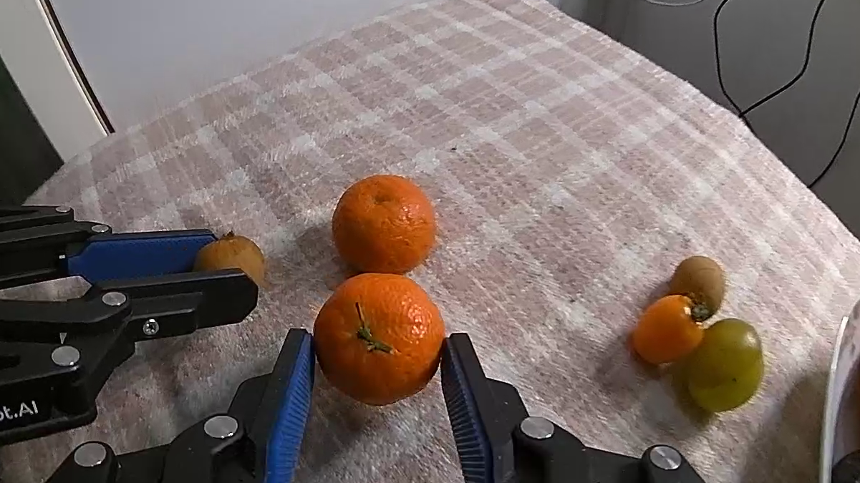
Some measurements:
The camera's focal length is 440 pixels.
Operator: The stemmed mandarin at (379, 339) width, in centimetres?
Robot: 3.5 centimetres.
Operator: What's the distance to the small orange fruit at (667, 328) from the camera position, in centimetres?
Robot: 12.7 centimetres.
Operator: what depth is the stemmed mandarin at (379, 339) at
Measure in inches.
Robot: 4.3 inches.
